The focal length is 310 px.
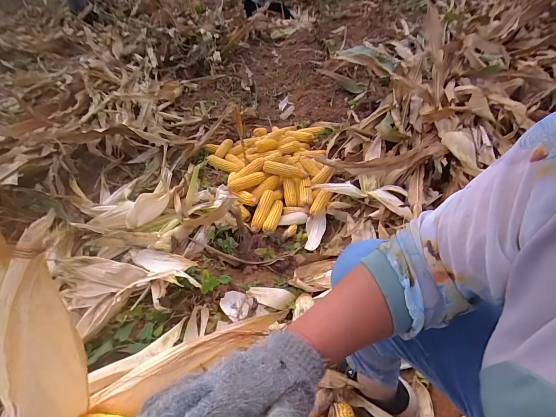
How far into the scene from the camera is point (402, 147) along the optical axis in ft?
4.472

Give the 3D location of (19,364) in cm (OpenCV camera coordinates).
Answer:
(-19.9, 12.0, 24.0)

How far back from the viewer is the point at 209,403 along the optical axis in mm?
236

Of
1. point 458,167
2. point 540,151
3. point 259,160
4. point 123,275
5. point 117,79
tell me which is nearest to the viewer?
point 540,151

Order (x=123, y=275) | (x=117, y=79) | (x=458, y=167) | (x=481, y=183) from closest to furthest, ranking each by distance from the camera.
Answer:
1. (x=481, y=183)
2. (x=123, y=275)
3. (x=458, y=167)
4. (x=117, y=79)

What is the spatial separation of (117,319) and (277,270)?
0.501m

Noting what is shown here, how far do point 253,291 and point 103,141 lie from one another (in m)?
1.220

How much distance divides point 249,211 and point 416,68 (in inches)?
49.52

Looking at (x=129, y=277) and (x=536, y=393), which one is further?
(x=129, y=277)

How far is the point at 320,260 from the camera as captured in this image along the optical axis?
43.03 inches

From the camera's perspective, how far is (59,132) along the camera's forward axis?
4.952 feet

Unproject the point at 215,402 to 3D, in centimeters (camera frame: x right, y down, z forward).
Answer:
(-4.7, 14.7, 23.6)

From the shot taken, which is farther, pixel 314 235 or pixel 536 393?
pixel 314 235

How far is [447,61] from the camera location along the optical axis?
170.7 centimetres

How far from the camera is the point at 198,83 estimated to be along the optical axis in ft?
8.443

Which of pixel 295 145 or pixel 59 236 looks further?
pixel 295 145

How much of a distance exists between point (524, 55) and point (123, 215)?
227.6cm

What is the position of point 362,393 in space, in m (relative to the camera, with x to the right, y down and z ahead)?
(0.187, 0.411, 0.692)

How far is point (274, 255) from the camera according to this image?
111.7cm

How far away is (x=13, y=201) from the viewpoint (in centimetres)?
115.3

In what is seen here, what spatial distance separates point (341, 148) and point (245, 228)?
664 mm

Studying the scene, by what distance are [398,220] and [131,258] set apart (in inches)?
36.62

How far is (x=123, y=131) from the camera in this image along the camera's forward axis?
60.98 inches
